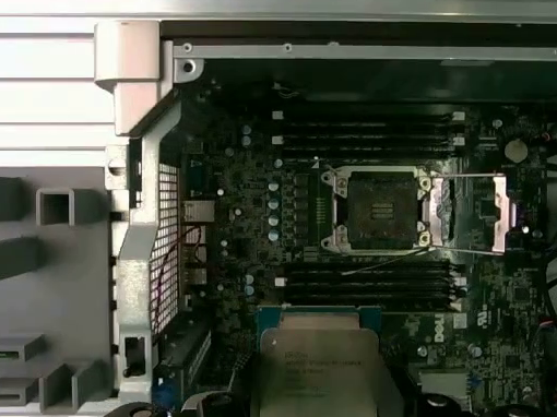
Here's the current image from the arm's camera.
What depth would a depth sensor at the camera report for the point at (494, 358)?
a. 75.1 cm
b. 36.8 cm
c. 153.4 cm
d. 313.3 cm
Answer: b
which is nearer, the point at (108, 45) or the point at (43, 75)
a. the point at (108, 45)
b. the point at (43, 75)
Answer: a
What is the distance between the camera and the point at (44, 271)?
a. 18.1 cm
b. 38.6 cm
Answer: b
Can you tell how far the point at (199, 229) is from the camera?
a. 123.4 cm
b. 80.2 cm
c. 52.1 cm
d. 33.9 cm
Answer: d
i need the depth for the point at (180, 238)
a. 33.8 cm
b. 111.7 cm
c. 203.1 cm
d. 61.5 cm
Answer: a
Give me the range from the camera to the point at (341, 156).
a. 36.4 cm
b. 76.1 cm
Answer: a
